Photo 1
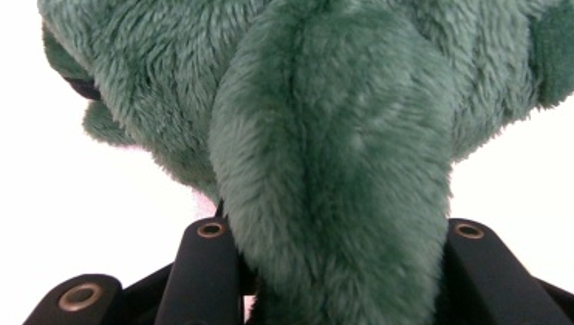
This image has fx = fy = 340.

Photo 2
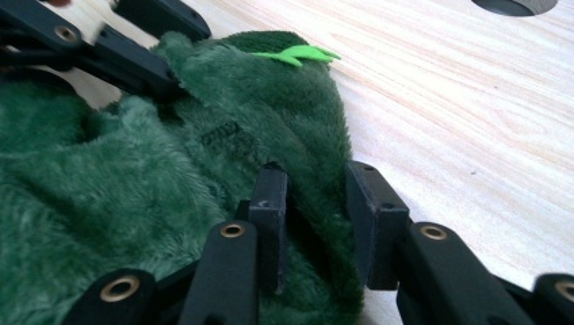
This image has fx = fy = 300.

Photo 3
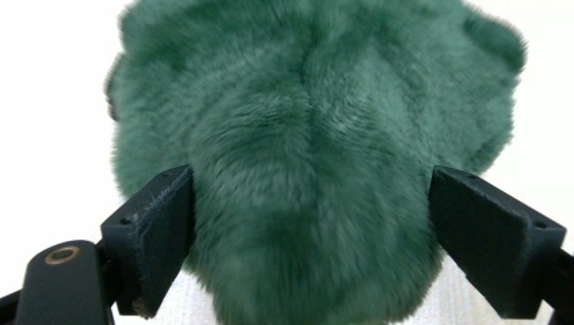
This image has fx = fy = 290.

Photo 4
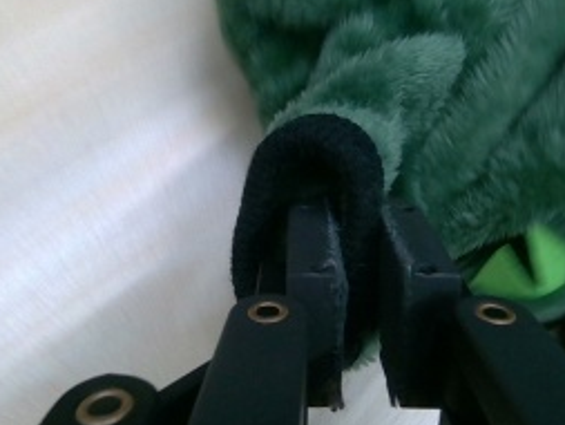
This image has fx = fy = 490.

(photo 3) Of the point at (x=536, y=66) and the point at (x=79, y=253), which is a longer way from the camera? point at (x=536, y=66)
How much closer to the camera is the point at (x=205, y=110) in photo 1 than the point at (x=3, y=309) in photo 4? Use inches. 1.4
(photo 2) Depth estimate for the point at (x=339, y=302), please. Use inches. 3.3
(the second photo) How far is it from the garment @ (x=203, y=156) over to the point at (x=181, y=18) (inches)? 3.3
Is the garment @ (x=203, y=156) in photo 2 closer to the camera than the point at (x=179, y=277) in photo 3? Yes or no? yes
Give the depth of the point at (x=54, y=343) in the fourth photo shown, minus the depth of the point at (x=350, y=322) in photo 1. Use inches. 2.2
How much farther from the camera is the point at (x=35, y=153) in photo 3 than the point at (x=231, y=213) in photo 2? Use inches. 2.5
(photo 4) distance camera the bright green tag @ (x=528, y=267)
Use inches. 4.1
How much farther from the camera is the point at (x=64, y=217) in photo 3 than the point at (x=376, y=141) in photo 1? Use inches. 3.1
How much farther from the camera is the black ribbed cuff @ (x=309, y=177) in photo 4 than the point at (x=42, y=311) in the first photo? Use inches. 1.5
